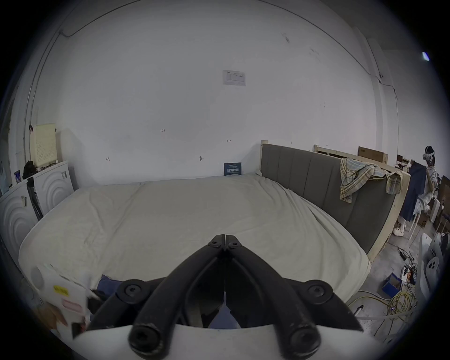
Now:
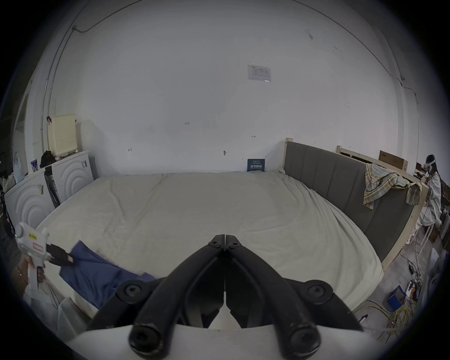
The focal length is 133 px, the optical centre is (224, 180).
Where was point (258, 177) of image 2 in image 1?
[235, 180]
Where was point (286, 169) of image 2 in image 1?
[263, 171]
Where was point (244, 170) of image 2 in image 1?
[221, 175]
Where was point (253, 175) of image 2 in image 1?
[230, 179]
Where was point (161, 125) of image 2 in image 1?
[138, 132]
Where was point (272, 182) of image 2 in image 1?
[248, 185]
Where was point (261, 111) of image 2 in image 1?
[236, 115]
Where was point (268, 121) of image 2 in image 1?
[243, 125]
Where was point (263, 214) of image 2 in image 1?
[239, 216]
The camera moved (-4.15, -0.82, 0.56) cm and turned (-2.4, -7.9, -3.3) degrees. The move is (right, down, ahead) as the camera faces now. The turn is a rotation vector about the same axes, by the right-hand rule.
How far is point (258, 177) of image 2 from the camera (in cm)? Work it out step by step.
Same point in image 1: (235, 180)
Lens distortion: small
Corrected for the turn = (235, 180) rotated by (2.4, 7.9, 3.3) degrees = (254, 176)
Disparity in x = 254 − 258 = -4 px, too small to triangulate
Depth by eye ≈ 108.9 cm
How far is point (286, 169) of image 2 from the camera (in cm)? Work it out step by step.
Same point in image 1: (263, 171)
Lens distortion: small
Corrected for the turn = (263, 171) rotated by (2.4, 7.9, 3.3) degrees = (285, 168)
Disparity in x = 285 − 286 = -1 px, too small to triangulate
Depth by eye ≈ 113.1 cm
